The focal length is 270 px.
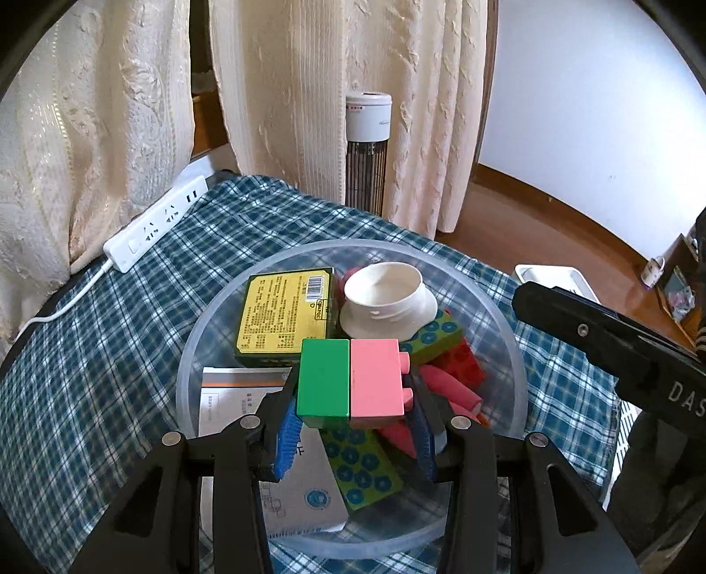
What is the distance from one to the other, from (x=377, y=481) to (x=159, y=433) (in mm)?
156

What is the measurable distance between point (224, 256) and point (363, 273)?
0.171m

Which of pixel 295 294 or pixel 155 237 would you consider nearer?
pixel 295 294

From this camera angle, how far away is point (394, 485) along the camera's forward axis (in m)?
0.116

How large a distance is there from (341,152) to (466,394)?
44.8cm

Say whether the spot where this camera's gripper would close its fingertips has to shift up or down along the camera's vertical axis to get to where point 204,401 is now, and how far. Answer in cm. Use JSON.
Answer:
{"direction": "down", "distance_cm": 2.0}

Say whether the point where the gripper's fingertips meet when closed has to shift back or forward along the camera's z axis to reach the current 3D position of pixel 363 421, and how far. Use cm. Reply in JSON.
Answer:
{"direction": "back", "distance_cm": 3.9}

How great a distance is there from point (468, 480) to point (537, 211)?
2.481m

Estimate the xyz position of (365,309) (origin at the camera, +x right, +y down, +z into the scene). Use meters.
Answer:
(0.007, 0.006, 0.153)

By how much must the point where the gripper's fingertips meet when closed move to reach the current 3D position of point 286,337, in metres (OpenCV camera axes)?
(-0.040, -0.012, 0.028)

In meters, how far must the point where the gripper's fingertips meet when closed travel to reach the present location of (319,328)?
0.039

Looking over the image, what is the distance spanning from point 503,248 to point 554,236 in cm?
66.2

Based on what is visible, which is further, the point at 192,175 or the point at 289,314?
the point at 192,175

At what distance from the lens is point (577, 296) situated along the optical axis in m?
0.087

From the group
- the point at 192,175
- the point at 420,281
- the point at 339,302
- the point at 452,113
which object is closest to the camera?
the point at 420,281

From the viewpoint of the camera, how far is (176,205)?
1.009 ft

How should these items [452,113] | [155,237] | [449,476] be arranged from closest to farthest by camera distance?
[449,476] < [155,237] < [452,113]

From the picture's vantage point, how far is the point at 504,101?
4.983 ft

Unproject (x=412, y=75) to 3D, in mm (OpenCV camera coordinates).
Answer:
(152, -582, 518)

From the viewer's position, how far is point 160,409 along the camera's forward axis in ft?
0.507

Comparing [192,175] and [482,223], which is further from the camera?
[482,223]

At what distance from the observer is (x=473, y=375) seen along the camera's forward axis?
0.157 metres

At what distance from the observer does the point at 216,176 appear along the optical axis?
42.1cm

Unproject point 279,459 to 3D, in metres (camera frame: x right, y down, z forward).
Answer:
(-0.021, 0.046, 0.066)

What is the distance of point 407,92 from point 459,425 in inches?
30.29

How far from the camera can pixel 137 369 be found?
17.5cm

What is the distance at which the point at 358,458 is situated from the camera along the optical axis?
0.416ft
